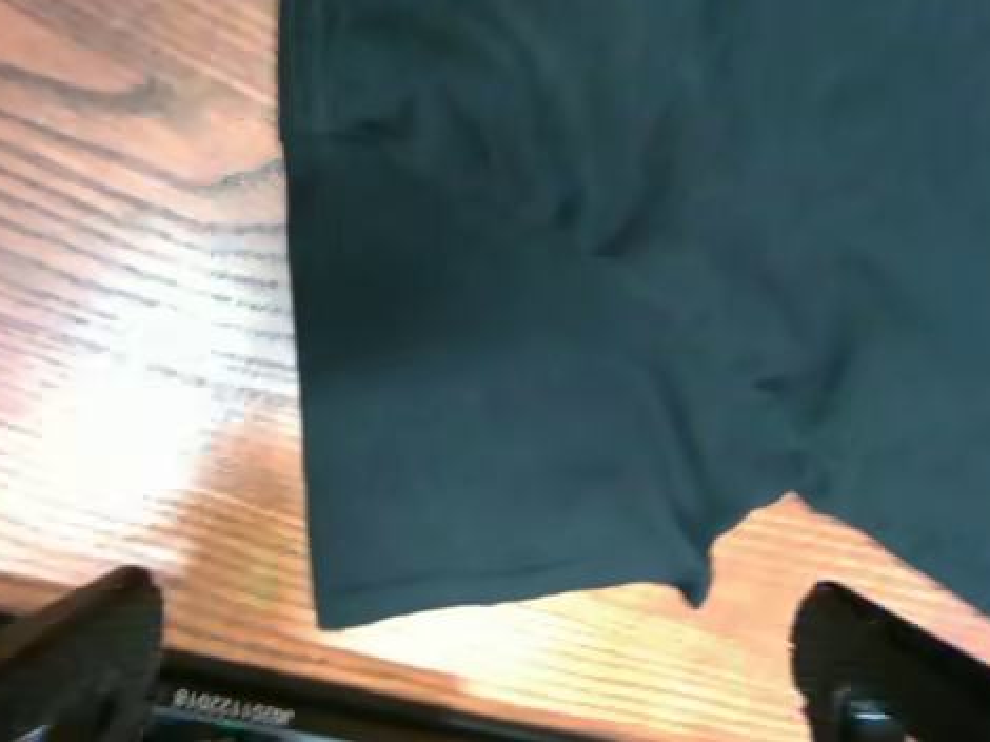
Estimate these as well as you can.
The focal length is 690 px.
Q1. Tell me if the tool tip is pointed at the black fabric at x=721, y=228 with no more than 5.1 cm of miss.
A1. no

